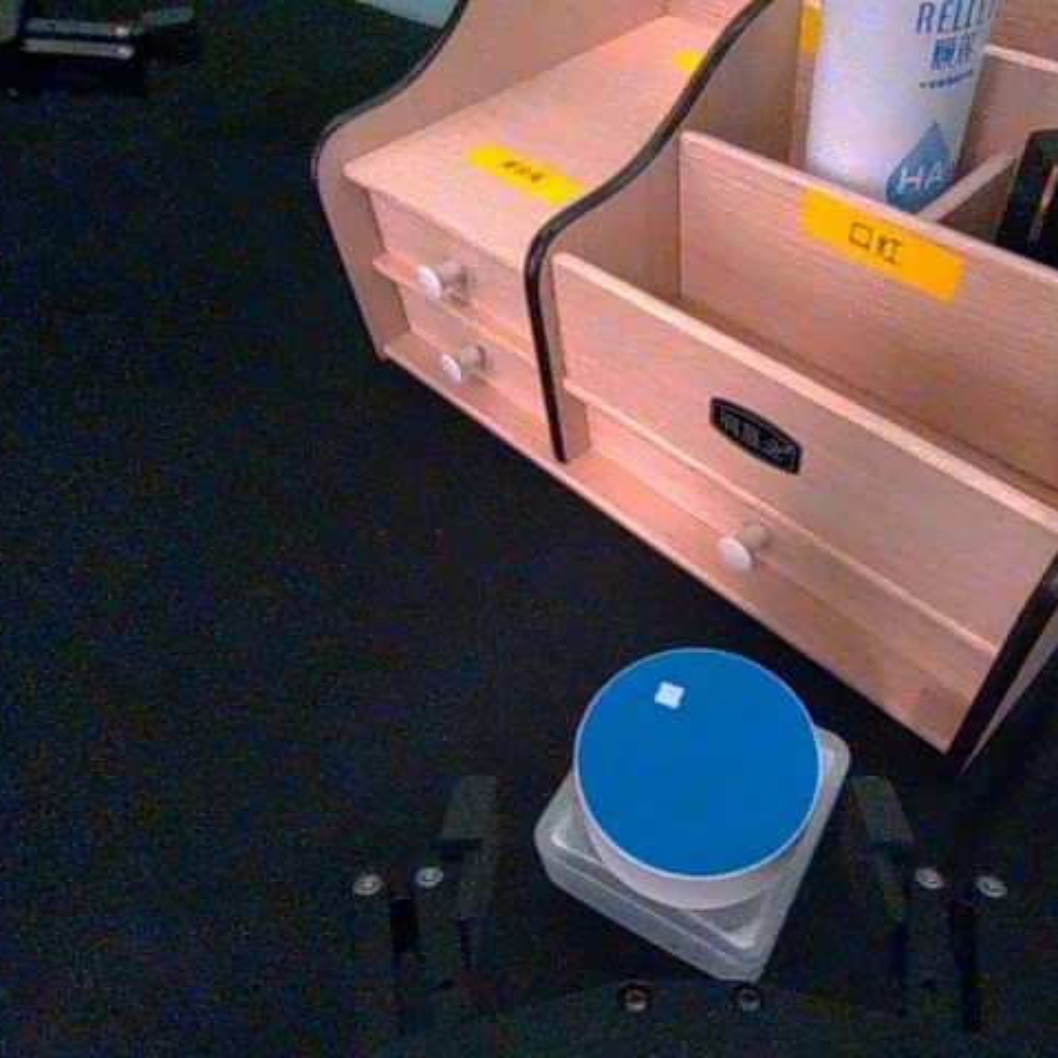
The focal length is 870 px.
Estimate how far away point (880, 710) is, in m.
0.252
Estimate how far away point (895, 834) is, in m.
0.145
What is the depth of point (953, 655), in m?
0.232
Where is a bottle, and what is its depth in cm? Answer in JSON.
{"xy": [898, 60], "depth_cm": 21.7}
